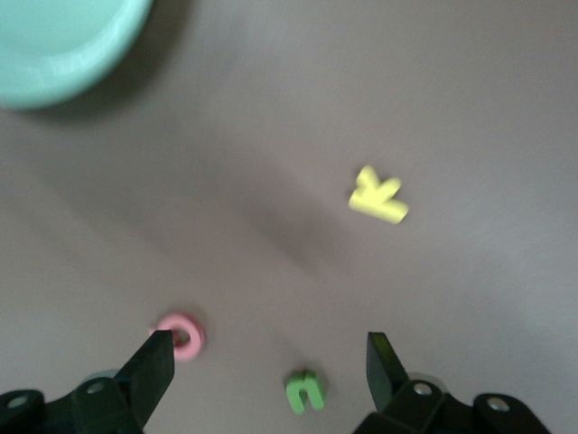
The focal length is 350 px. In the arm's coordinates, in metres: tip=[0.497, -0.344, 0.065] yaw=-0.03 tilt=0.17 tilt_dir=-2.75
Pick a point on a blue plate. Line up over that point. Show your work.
Blue plate: at (60, 45)
Where the gripper would land: (292, 296)
Error right in the image: about -0.146 m
Error up in the image: about 0.166 m
Image right, in the arm's axes = (cos(yaw), sin(yaw)) = (cos(-0.03), sin(-0.03)) = (1.000, -0.030)
Image up, in the arm's axes = (-sin(yaw), cos(yaw)) = (0.030, 1.000)
Move = error right * image right + error up * image up = -0.146 * (1.000, -0.030) + 0.166 * (0.030, 1.000) = (-0.141, 0.170) m
New position = tip + move = (0.497, -0.344) + (-0.141, 0.170) = (0.356, -0.174) m
Distance to move = sqrt((-0.141)^2 + 0.170^2) = 0.221 m
Lined up before moving (within 0.02 m)? 0.221 >= 0.02, so no
